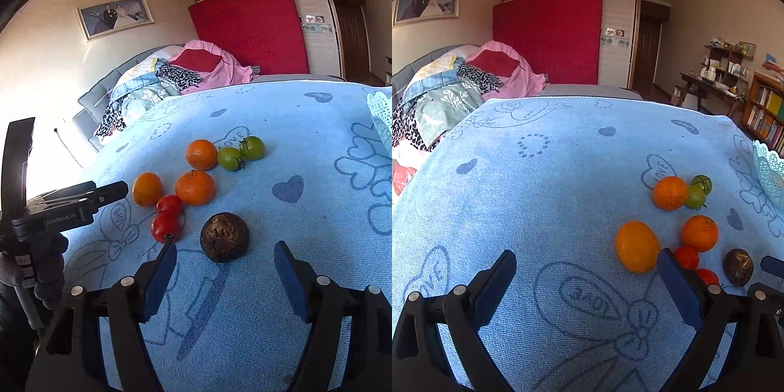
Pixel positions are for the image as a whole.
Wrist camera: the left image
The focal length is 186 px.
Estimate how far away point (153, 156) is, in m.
0.296
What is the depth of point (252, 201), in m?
0.177
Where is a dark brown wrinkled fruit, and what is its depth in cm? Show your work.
Pixel: (224, 237)
Endpoints: (199, 245), (249, 229)
Size in pixels = sqrt((249 - 199)^2 + (245 - 229)^2) = 52 px
Real size: about 4.0 cm
Depth = focal length * real size / size in pixels = 186 * 4.0 / 52 = 14.3 cm
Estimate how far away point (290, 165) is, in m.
0.195
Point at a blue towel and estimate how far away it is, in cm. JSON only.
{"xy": [259, 291], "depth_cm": 12.0}
